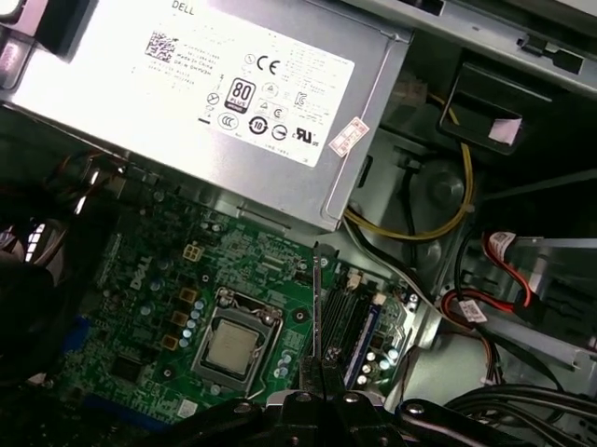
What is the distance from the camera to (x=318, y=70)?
13.7cm

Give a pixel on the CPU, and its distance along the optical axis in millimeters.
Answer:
[231,346], 269 millimeters

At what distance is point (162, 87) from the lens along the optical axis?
0.446 ft

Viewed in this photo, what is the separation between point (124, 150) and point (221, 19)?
6.3 centimetres

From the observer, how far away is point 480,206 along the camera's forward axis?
0.926 ft

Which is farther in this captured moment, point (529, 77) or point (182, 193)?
point (182, 193)

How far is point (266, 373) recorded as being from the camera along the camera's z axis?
27.2 centimetres

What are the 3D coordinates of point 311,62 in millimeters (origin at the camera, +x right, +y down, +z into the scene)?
(5, -62, 137)

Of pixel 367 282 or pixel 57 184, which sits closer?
pixel 57 184

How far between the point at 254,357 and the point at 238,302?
0.041 meters

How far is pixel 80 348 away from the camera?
0.889 ft

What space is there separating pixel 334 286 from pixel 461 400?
0.109 metres

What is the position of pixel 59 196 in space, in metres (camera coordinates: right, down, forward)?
(-0.139, -0.018, 0.213)

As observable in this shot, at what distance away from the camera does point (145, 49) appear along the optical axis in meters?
0.136

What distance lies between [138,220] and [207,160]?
16.6 centimetres

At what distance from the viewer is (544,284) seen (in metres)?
0.284

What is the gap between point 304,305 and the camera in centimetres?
27.6
